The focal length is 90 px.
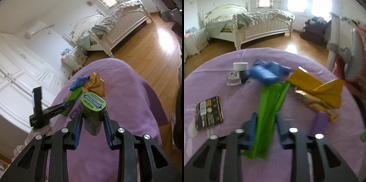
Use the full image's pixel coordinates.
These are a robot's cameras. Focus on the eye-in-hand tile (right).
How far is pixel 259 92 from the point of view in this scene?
0.159 metres

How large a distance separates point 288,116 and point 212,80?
0.591ft

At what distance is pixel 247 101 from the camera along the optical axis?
144 mm

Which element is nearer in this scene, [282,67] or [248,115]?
[248,115]

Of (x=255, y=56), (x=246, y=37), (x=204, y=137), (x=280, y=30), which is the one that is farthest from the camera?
(x=280, y=30)

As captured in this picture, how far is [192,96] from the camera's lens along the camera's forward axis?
12.6 centimetres

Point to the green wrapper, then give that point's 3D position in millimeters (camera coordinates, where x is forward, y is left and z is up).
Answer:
(268, 112), at (124, 9, -31)

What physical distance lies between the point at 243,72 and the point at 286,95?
10.0cm

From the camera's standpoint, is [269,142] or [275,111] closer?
[269,142]

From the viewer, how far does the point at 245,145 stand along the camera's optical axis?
0.199 feet

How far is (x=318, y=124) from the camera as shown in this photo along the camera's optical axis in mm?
119

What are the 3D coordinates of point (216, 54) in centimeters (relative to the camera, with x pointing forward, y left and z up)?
(128.5, 111.9, 72.7)

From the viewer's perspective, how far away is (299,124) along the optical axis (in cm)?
12.9

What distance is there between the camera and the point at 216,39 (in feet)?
5.889

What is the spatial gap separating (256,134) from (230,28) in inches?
63.29

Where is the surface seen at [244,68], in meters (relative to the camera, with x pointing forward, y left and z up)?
(0.172, 0.064, 0.050)

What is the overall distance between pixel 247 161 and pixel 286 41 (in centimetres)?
214.2

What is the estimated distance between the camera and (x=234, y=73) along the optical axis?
0.163 meters
